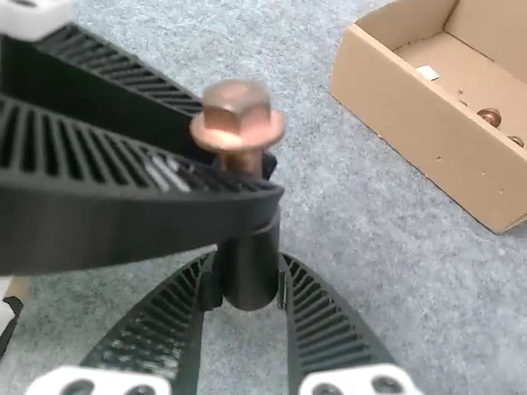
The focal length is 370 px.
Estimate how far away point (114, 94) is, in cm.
9.1
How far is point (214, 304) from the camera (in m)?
0.121
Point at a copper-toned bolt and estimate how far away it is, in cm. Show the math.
Pixel: (236, 127)
Endpoints: (203, 109), (277, 140)
Span in the image = sqrt((277 - 203)^2 + (140 - 109)^2) = 80 px
Real span ≈ 2.0 cm
Distance = focal length * real span / span in the image = 370 * 2.0 / 80 = 9.2 cm
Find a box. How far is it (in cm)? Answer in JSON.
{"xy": [469, 41], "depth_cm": 39.9}
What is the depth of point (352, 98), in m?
0.321
